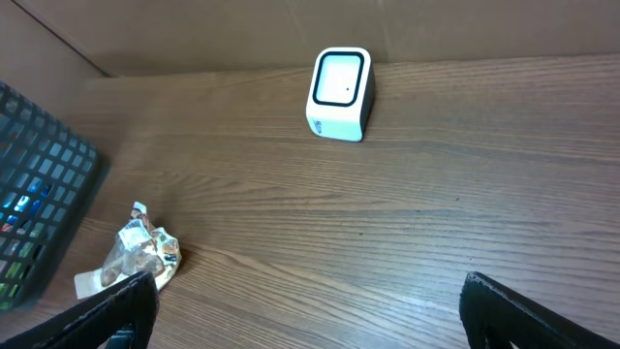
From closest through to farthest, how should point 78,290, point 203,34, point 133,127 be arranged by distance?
point 78,290 → point 203,34 → point 133,127

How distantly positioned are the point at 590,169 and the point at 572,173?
1.9 cm

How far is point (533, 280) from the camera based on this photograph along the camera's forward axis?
1.147 ft

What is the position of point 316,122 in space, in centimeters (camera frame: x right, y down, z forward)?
(1.5, -8.0, 49.9)

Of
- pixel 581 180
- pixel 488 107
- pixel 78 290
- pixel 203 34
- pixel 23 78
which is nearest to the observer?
pixel 581 180

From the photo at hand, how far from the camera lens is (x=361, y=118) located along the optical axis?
47.1cm

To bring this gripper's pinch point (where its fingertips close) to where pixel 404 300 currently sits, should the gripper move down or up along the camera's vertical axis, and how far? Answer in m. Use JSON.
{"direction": "down", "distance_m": 0.122}

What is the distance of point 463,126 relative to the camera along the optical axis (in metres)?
0.456

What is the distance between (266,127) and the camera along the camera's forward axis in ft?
1.927

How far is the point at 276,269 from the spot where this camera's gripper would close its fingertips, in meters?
0.384

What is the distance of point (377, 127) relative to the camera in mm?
505

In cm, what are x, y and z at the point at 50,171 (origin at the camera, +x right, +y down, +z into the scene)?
(-47.5, -0.3, 57.7)

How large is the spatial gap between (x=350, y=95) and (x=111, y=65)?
0.750 m

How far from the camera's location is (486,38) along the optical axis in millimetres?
463

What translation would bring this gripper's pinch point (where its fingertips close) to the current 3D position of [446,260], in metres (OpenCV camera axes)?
(0.173, 0.074, 0.294)

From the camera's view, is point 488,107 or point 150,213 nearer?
point 488,107

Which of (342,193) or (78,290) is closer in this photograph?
(342,193)

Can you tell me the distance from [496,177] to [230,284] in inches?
15.96

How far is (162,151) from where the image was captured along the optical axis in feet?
2.166

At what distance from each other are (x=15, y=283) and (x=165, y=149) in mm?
348

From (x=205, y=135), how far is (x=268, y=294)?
346 mm

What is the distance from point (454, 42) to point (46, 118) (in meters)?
0.724

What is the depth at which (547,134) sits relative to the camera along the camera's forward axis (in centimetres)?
41.1

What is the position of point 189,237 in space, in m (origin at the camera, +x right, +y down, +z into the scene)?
(-0.202, 0.110, 0.540)

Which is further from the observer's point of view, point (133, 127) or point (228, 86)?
point (133, 127)

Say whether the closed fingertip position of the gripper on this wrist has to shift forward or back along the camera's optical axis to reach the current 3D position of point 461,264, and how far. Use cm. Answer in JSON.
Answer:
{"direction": "forward", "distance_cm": 28.6}

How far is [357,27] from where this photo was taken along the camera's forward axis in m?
0.513
